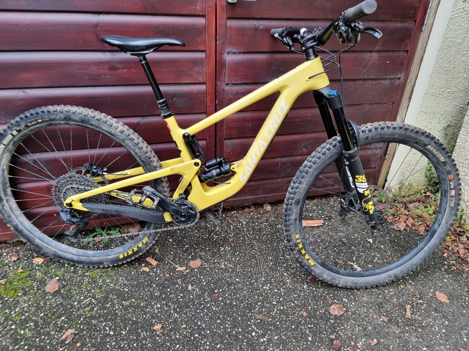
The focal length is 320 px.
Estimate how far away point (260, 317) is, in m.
1.27
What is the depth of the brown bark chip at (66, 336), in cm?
118.9
